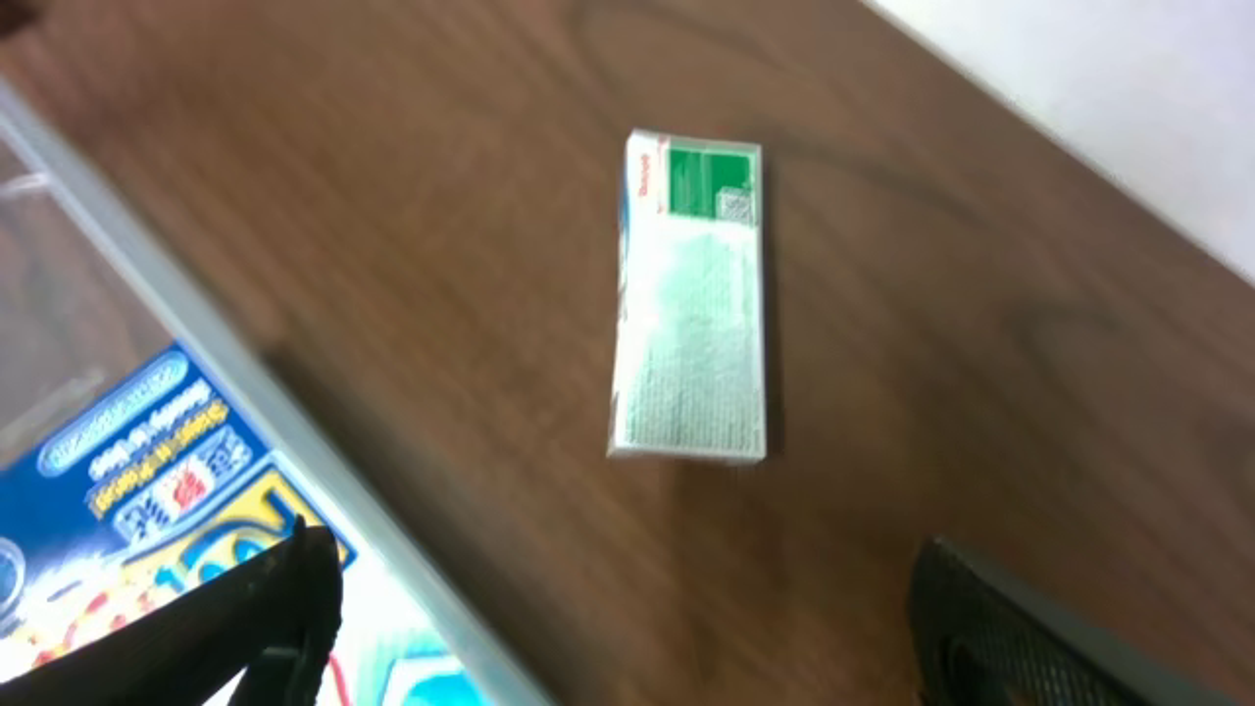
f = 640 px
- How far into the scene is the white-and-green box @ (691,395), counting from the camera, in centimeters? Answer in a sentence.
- From where the picture was taken, the white-and-green box @ (691,395) is about 21.4cm away.
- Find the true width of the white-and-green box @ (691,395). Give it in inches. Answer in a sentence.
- The white-and-green box @ (691,395) is approximately 2.0in in width.
